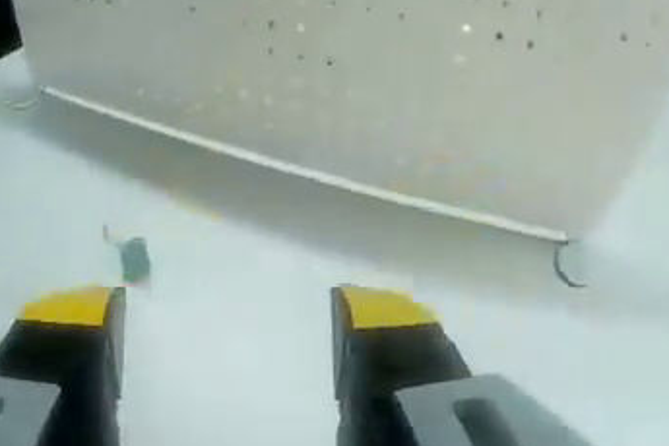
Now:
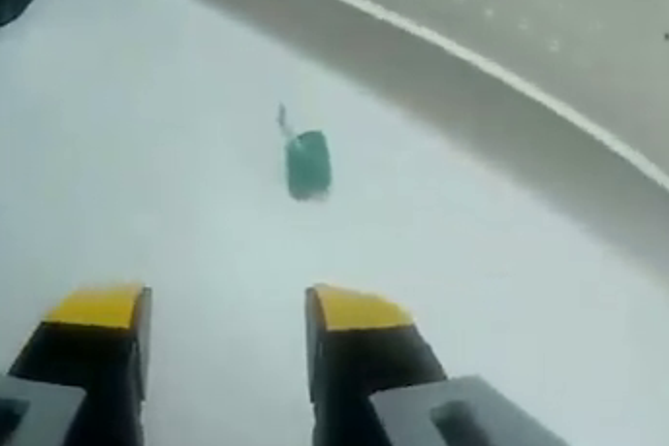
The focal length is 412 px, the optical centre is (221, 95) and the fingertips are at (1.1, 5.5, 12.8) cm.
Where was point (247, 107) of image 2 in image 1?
[89, 228]
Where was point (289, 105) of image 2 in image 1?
[111, 223]
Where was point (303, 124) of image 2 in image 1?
[129, 234]
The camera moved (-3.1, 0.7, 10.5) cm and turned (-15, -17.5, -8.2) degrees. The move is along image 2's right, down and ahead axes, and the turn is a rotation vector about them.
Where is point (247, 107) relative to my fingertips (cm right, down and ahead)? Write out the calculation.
Match in image 1: (89, 228)
Lens distortion: too large to triangulate
Depth by eye ≈ 27.2 cm
Right of the camera = (x - centre x) · depth / focal length = (247 - 221) · 27.2 / 412 = 1.7 cm
Down from the camera = (y - centre y) · depth / focal length = (107 - 95) · 27.2 / 412 = 0.8 cm
Offset = (right, down, depth) - fingertips = (1.7, 0.8, 27.2) - (1.1, 5.5, 12.8) = (0.6, -4.7, 14.4) cm
Would the fingertips close on that exact spot? no
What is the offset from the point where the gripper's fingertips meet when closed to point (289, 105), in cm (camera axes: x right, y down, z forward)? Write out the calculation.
Match in image 1: (111, 223)
Lens distortion: too large to triangulate
Depth by eye ≈ 27.0 cm
Right of the camera = (x - centre x) · depth / focal length = (289 - 221) · 27.0 / 412 = 4.5 cm
Down from the camera = (y - centre y) · depth / focal length = (105 - 95) · 27.0 / 412 = 0.7 cm
Offset = (right, down, depth) - fingertips = (4.5, 0.7, 27.0) - (1.1, 5.5, 12.8) = (3.4, -4.8, 14.2) cm
Would the fingertips close on that exact spot? no
